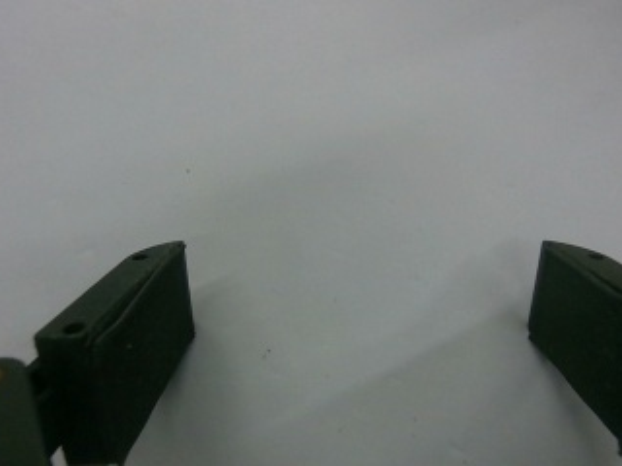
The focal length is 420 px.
Query: am i right that the point at 587,286 is further from camera than the point at 74,115
Result: No
Query: Can you tell me which is farther away, the point at 521,177 or the point at 26,80?
Result: The point at 26,80
Query: What is the depth value of the point at 100,35? Roughly is fine.
Result: Around 158 mm
Query: What's the distance to the point at 236,210 from the camera position? Roughly is fine.
Result: Around 120 mm
Query: need distance the point at 521,177 to the point at 74,115
Roughly is fine.
Result: Around 142 mm
Query: The point at 615,115: less than 90 mm from camera?
Result: No
